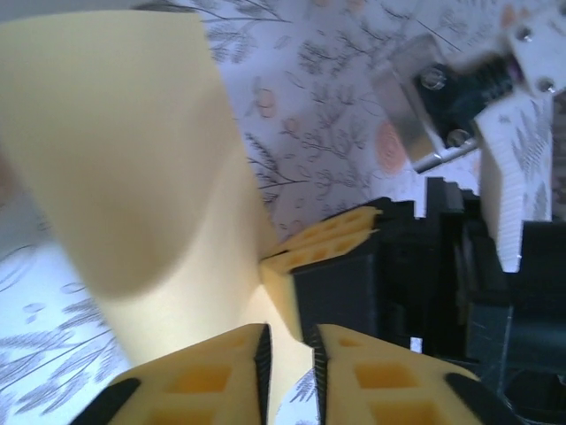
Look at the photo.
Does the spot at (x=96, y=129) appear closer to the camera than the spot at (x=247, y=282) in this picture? yes
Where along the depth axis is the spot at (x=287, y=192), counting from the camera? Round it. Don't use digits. eighteen centimetres
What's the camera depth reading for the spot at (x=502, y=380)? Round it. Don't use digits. ten centimetres
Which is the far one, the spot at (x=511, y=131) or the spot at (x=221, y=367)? the spot at (x=511, y=131)
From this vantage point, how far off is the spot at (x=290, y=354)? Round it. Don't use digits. twenty centimetres
